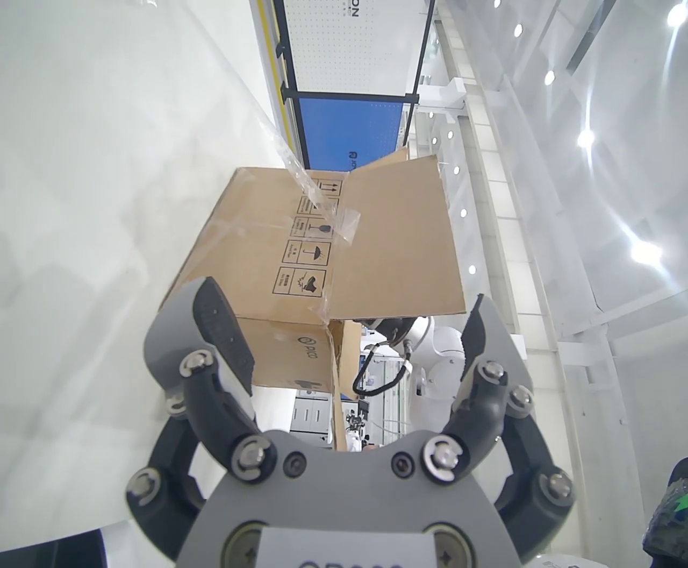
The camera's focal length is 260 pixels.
Measure the surface at (258, 324) to the surface at (529, 36), straight line. In mm, please. Use a full sentence.
The distance of the surface at (258, 324) from the surface at (529, 36) is about 9990 mm.

What's the distance from my viewpoint to the surface at (529, 36) (mm)? Use a full sentence.
The distance from the camera to the surface at (529, 36) comes out to 6073 mm.

Estimate depth: the surface at (330, 283). In mm, please. Use a full sentence.
The distance from the camera to the surface at (330, 283) comes out to 253 mm.

